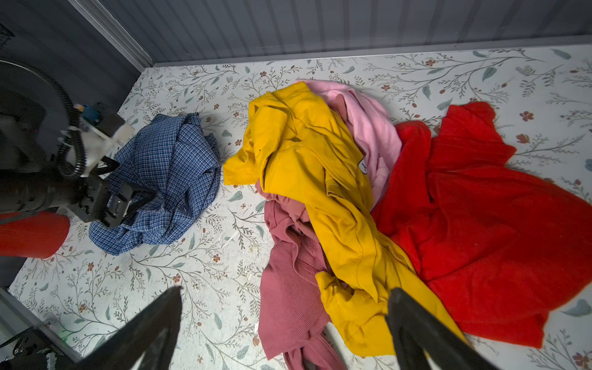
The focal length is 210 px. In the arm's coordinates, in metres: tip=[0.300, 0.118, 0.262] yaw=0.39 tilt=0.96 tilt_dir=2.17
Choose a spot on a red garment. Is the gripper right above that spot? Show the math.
Red garment: at (492, 232)
Where the gripper would land: (327, 293)
Offset right in the image ≈ 0.186 m
Offset up in the image ≈ 0.055 m
Image right, in the arm's axes = (cos(yaw), sin(yaw)) = (cos(0.39), sin(0.39)) = (0.925, 0.380)
Image up, in the arm's axes = (-sin(yaw), cos(yaw)) = (-0.380, 0.925)
Move = offset right × image right + offset up × image up = 0.186 × (0.925, 0.380) + 0.055 × (-0.380, 0.925) = (0.151, 0.122) m
Target = tip + move = (0.300, 0.118) + (0.151, 0.122) = (0.451, 0.240) m
Distance to move = √(0.151² + 0.122²) = 0.194 m
Lined up (within 0.02 m)? 0.194 ≥ 0.02, so no
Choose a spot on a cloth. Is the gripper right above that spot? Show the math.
Cloth: at (167, 159)
Where the gripper would land: (327, 293)
Offset right in the image ≈ -0.285 m
Offset up in the image ≈ 0.219 m
Image right, in the arm's axes = (cos(yaw), sin(yaw)) = (cos(0.39), sin(0.39)) = (0.925, 0.380)
Image up, in the arm's axes = (-sin(yaw), cos(yaw)) = (-0.380, 0.925)
Move = offset right × image right + offset up × image up = -0.285 × (0.925, 0.380) + 0.219 × (-0.380, 0.925) = (-0.347, 0.094) m
Target = tip + move = (0.300, 0.118) + (-0.347, 0.094) = (-0.047, 0.212) m
Distance to move = √((-0.347)² + 0.094²) = 0.360 m
Lined up (within 0.02 m)? 0.360 ≥ 0.02, so no
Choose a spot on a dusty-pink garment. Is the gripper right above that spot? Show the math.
Dusty-pink garment: at (368, 124)
Where the gripper would land: (327, 293)
Offset right in the image ≈ 0.086 m
Offset up in the image ≈ 0.221 m
Image right, in the arm's axes = (cos(yaw), sin(yaw)) = (cos(0.39), sin(0.39)) = (0.925, 0.380)
Image up, in the arm's axes = (-sin(yaw), cos(yaw)) = (-0.380, 0.925)
Move = offset right × image right + offset up × image up = 0.086 × (0.925, 0.380) + 0.221 × (-0.380, 0.925) = (-0.004, 0.237) m
Target = tip + move = (0.300, 0.118) + (-0.004, 0.237) = (0.296, 0.355) m
Distance to move = √((-0.004)² + 0.237²) = 0.237 m
Lined up (within 0.02 m)? 0.237 ≥ 0.02, so no
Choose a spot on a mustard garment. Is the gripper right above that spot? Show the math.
Mustard garment: at (299, 153)
Where the gripper would land: (327, 293)
Offset right in the image ≈ -0.021 m
Offset up in the image ≈ 0.173 m
Image right, in the arm's axes = (cos(yaw), sin(yaw)) = (cos(0.39), sin(0.39)) = (0.925, 0.380)
Image up, in the arm's axes = (-sin(yaw), cos(yaw)) = (-0.380, 0.925)
Move = offset right × image right + offset up × image up = -0.021 × (0.925, 0.380) + 0.173 × (-0.380, 0.925) = (-0.085, 0.152) m
Target = tip + move = (0.300, 0.118) + (-0.085, 0.152) = (0.215, 0.270) m
Distance to move = √((-0.085)² + 0.152²) = 0.174 m
Lined up (within 0.02 m)? 0.174 ≥ 0.02, so no
